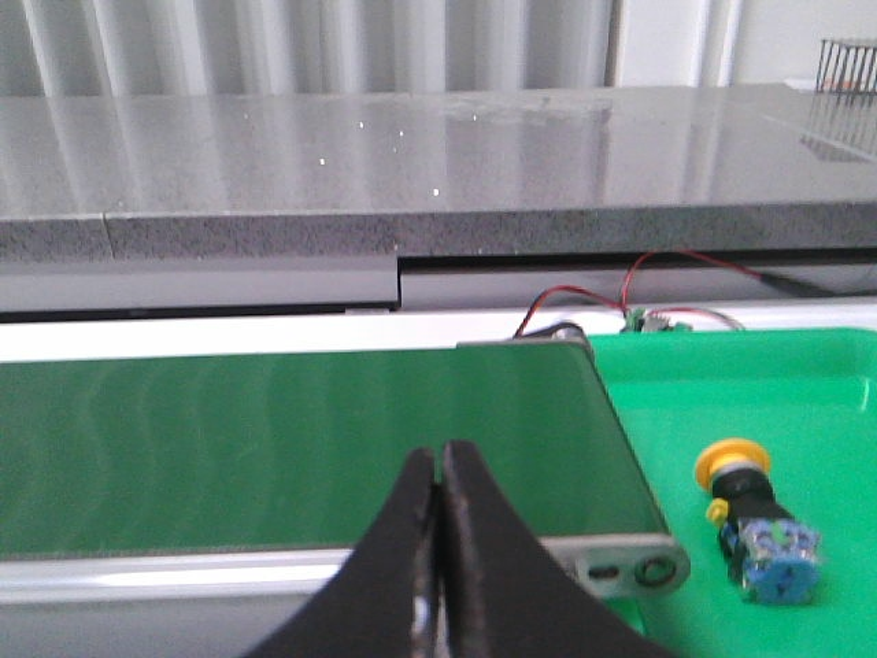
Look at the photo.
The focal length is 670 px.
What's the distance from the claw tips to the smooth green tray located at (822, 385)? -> 43.8 cm.
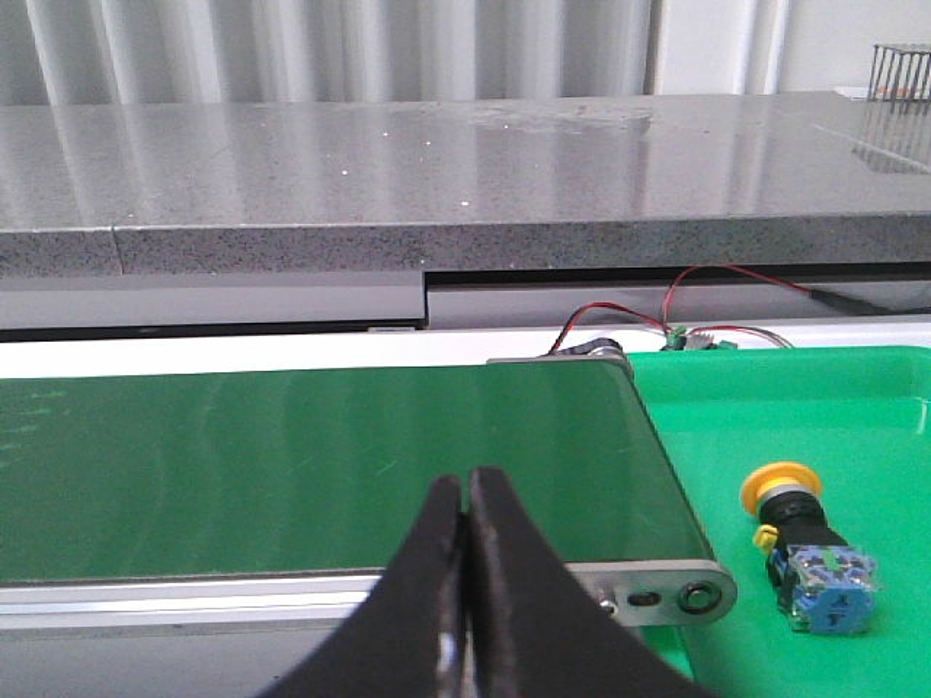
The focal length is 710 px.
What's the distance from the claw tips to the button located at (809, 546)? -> 25.8 cm.
